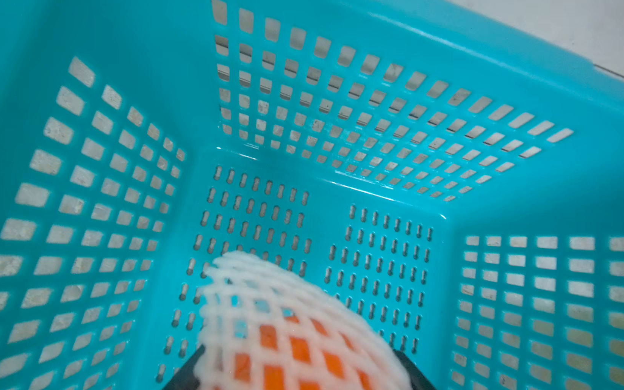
### quick check: the blue basket seen at (338, 65) or the spot at (209, 144) closer to cam? Answer in a sentence.
I'd say the blue basket seen at (338, 65).

### What's the distance to the spot at (343, 23) from the camera position? Tell me briefly.
Around 3.8 inches.

### Which lies at the greater depth: the spot at (300, 60) or the spot at (269, 138)? Answer in a sentence.
The spot at (269, 138) is further away.

### The spot at (140, 123) or the spot at (52, 261), which one's closer? Answer in a sentence.
The spot at (52, 261) is closer.

### What depth would a depth sensor at the camera report for the spot at (452, 49)? Tell me briefly.
Roughly 3.9 inches.

